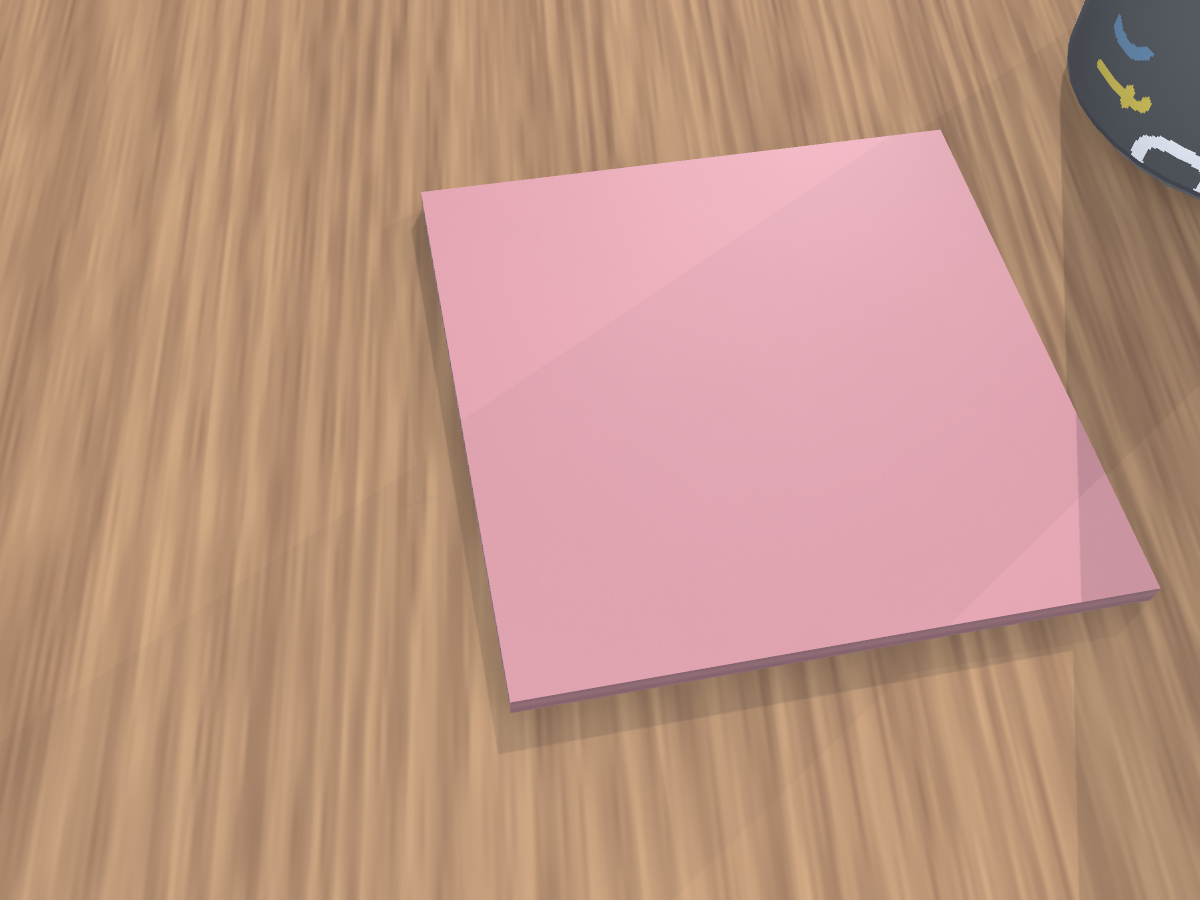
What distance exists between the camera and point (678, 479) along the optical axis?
0.643 ft

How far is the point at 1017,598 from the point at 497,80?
13.4cm

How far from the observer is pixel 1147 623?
0.624 feet

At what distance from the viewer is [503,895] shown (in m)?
0.17

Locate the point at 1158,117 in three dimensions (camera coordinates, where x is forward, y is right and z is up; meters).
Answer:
(0.227, 0.096, 0.057)

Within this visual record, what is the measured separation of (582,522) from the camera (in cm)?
19.1

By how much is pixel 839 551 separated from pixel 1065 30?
0.440 ft

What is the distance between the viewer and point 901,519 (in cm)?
19.4

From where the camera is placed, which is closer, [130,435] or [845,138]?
[130,435]

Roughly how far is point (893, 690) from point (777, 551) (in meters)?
0.03

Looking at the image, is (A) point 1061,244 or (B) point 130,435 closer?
(B) point 130,435

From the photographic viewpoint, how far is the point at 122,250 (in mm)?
221

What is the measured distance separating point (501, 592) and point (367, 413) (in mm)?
40

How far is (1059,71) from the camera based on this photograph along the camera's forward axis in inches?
10.01

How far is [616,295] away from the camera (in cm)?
21.5

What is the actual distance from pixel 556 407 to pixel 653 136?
6.6cm

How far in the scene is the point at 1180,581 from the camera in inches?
7.64

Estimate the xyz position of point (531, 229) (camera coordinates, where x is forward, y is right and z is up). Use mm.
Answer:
(222, -12, 37)

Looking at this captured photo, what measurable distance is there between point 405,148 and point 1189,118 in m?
0.14

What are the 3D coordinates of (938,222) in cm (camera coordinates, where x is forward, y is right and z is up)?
(22.6, 5.8, 3.9)

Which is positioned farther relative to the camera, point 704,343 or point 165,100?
point 165,100
